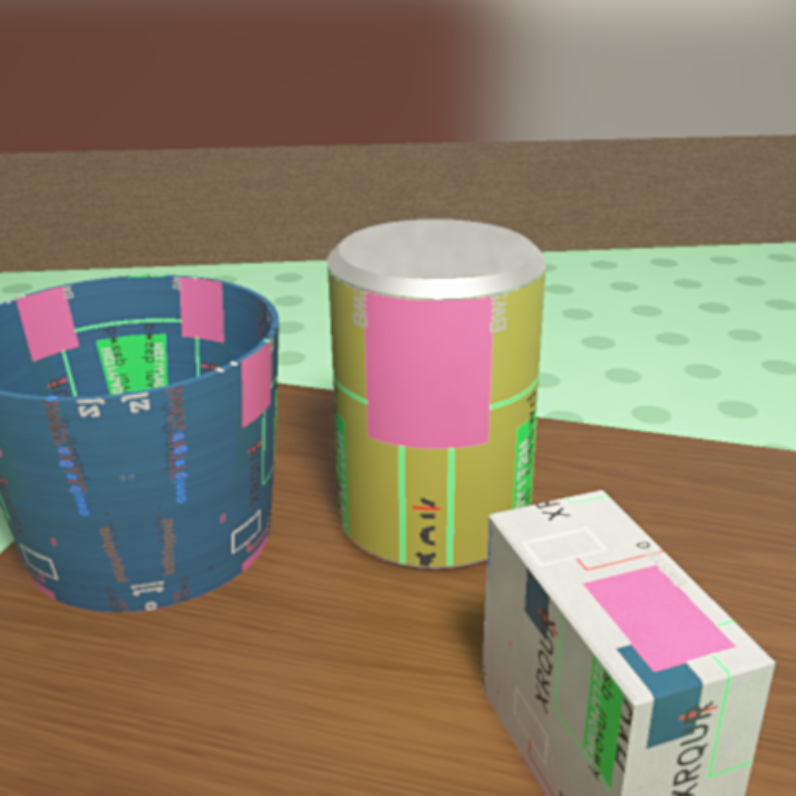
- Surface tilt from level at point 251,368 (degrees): 86 degrees
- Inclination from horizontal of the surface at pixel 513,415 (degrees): 90 degrees
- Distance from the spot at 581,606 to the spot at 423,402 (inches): 3.9 inches
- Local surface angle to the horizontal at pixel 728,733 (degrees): 90 degrees
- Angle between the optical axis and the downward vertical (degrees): 63 degrees
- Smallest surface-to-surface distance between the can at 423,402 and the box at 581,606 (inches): 2.1 inches
